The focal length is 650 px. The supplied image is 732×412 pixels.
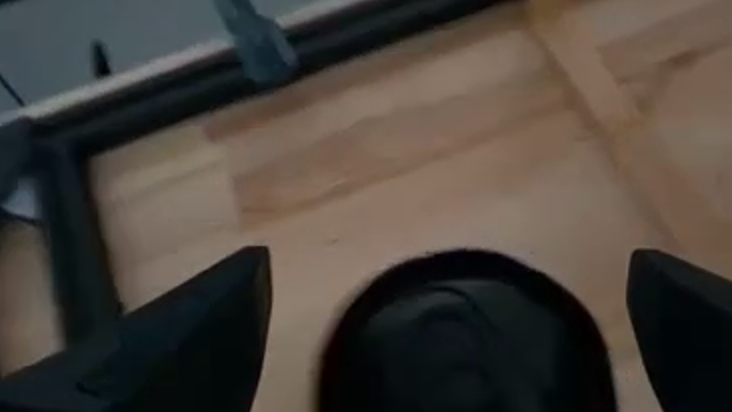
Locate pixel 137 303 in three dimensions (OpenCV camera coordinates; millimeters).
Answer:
(-98, 41, 286)

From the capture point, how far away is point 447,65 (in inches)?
12.46

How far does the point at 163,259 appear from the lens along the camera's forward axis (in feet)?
0.96

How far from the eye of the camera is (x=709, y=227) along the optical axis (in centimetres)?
27.4

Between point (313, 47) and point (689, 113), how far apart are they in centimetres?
18.2

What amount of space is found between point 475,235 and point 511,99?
7.1 centimetres

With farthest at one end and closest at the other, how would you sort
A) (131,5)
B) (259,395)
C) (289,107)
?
(131,5), (289,107), (259,395)

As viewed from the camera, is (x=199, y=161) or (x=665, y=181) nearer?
(x=665, y=181)

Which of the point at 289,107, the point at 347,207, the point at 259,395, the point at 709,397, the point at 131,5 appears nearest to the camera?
the point at 709,397

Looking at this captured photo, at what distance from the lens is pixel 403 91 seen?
313mm

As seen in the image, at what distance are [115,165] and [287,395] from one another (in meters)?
0.14

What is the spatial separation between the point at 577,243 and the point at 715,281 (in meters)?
0.19

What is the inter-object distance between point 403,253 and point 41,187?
15.7cm

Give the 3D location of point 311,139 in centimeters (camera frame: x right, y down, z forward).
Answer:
(-2.6, -3.2, 30.7)

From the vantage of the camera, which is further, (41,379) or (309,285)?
(309,285)

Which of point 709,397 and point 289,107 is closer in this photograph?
point 709,397

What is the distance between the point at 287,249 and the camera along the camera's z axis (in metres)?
0.29

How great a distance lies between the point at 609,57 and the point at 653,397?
0.525 feet

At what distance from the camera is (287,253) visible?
0.29m

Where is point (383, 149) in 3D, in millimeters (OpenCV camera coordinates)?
(8, -27, 303)

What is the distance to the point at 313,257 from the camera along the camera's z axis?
11.27 inches

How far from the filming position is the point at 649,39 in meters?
0.31

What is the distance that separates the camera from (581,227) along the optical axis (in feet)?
0.92
